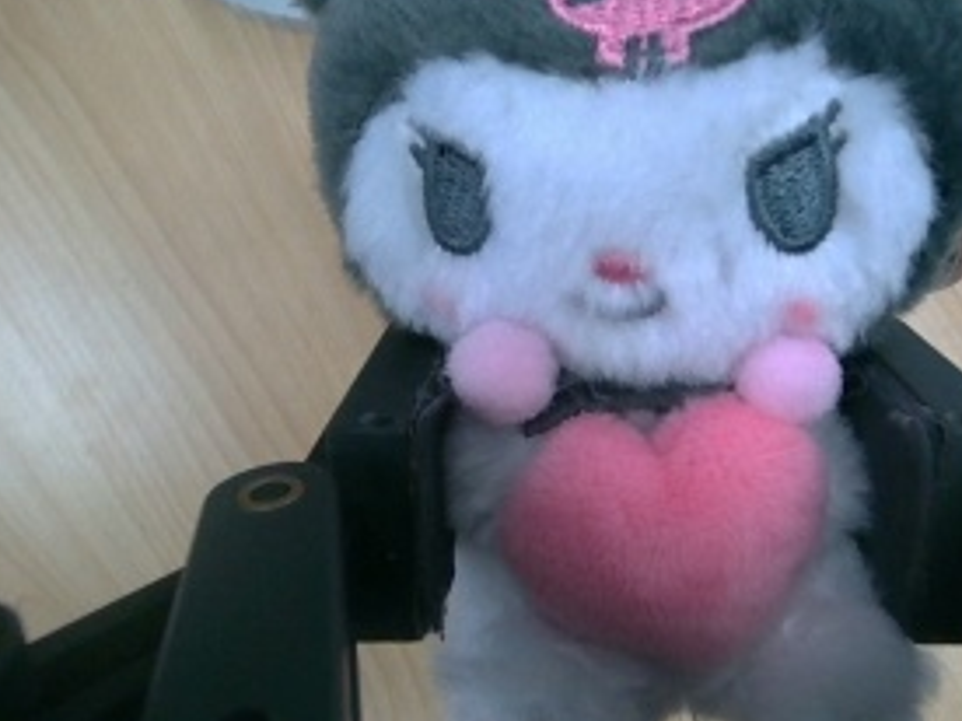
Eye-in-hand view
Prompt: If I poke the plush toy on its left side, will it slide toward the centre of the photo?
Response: no

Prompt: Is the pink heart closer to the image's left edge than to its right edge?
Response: no

